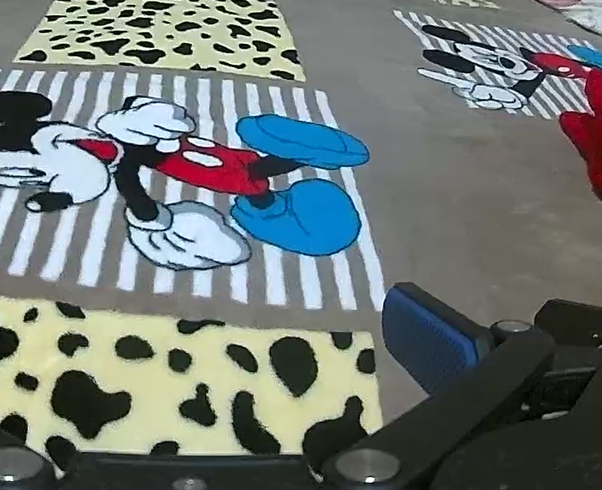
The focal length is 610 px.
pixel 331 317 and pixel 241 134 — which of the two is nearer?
pixel 331 317

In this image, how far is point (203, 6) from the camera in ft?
2.44

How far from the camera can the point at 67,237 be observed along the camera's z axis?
14.83 inches

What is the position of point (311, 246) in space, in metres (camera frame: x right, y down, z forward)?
(0.007, 0.001, 0.419)

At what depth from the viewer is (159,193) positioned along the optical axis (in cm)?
43.2

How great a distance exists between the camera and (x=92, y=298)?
0.35 m

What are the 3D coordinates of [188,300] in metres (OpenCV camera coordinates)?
(-0.067, 0.034, 0.361)

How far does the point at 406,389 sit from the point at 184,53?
44.1 centimetres

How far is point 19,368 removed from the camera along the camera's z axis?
0.30 m

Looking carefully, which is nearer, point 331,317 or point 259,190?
point 331,317

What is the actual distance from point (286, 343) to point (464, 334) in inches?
9.88

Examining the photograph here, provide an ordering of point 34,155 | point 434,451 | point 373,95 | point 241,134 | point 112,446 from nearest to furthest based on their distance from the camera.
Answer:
point 434,451 < point 112,446 < point 34,155 < point 241,134 < point 373,95

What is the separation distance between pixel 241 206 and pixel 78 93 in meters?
0.21

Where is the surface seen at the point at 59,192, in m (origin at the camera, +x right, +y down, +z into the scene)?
(-0.172, -0.035, 0.408)

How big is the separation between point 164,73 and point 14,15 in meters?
0.26

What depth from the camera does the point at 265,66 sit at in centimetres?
61.9

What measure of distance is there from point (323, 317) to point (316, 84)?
1.043ft

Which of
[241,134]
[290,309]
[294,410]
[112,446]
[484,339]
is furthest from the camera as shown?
[241,134]

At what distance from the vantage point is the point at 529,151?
22.55 inches

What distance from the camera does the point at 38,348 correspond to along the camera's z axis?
31.0 cm

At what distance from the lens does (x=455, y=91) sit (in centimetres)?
65.0

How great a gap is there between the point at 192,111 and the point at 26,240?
21.6 centimetres
